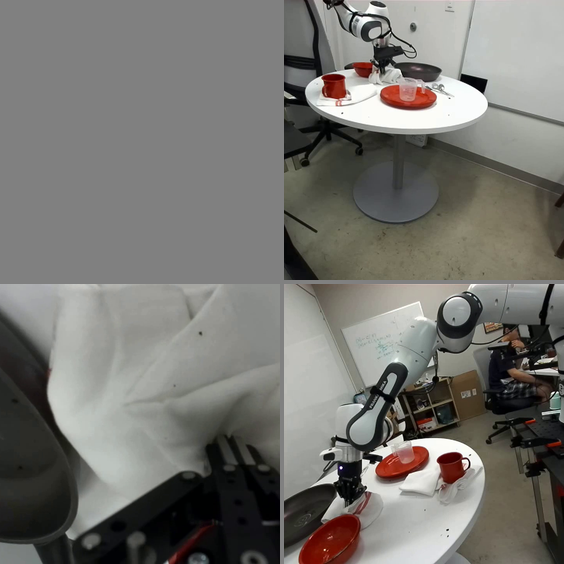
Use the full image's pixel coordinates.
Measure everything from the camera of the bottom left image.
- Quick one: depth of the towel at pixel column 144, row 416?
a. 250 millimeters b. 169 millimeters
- b.
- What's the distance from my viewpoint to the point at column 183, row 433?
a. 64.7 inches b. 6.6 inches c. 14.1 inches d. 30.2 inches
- b.
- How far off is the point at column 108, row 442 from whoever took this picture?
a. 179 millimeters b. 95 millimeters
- a.
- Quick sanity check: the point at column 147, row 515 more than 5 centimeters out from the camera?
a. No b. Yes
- b.
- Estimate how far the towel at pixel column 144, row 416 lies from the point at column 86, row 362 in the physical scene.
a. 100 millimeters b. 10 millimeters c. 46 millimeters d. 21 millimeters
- c.
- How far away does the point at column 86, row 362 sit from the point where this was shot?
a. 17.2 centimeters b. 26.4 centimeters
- a.
